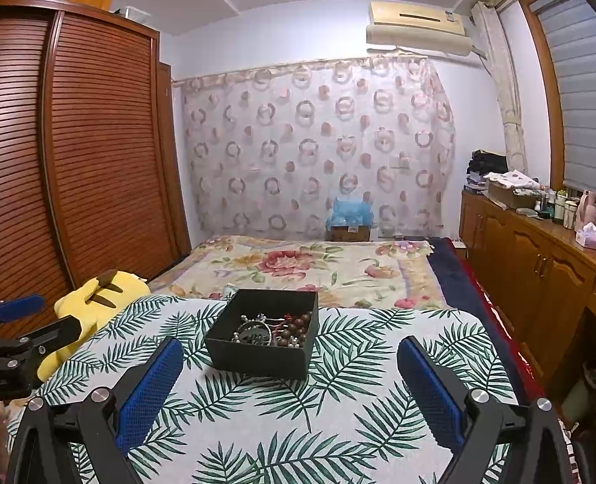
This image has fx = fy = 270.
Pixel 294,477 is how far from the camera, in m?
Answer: Maybe 0.170 meters.
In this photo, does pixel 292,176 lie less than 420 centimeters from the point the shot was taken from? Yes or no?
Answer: yes
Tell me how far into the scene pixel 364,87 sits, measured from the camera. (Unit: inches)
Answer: Estimated at 71.7 inches.
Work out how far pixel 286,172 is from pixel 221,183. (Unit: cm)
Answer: My estimate is 60.0 centimeters.
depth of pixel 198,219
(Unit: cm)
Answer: Around 242.6 centimeters.
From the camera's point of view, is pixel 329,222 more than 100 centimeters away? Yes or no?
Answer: yes
